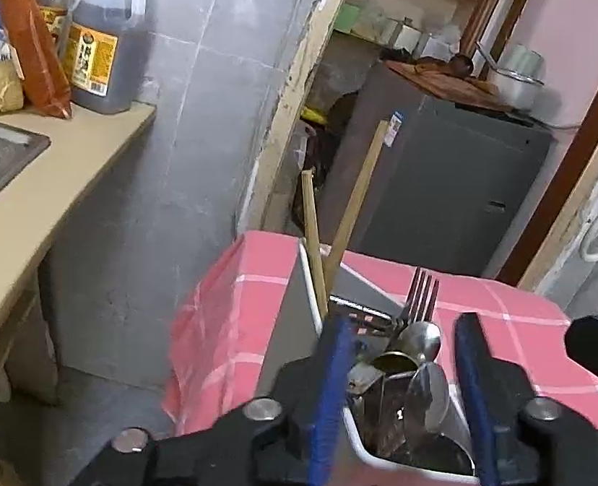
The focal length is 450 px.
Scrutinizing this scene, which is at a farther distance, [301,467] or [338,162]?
[338,162]

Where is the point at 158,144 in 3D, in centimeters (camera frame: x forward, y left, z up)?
(76.5, 25.9, 17.0)

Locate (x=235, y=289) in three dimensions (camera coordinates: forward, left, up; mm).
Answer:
(429, 62, -45)

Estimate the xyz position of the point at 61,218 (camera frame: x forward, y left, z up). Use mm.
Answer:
(414, 248, 20)

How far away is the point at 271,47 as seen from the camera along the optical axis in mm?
689

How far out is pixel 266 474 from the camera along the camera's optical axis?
0.257 ft

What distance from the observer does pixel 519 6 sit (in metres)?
1.557

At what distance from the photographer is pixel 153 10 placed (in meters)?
0.641

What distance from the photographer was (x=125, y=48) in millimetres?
593

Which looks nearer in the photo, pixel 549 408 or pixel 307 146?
pixel 549 408

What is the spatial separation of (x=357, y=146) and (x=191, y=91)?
0.853 m

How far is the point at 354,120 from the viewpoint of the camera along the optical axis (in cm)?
154.6

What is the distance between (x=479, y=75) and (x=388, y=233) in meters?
0.701

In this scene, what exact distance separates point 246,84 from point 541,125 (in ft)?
3.301

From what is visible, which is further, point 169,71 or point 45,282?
point 45,282

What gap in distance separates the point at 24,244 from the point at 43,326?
0.619 m

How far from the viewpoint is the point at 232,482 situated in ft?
0.232

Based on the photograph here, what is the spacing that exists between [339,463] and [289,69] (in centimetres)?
69.1

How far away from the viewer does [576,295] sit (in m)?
0.991

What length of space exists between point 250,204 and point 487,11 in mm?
1583

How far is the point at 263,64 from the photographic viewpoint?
2.307 feet

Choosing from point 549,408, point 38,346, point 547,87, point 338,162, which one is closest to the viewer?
point 549,408

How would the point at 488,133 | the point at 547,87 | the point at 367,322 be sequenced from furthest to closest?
the point at 547,87 → the point at 488,133 → the point at 367,322
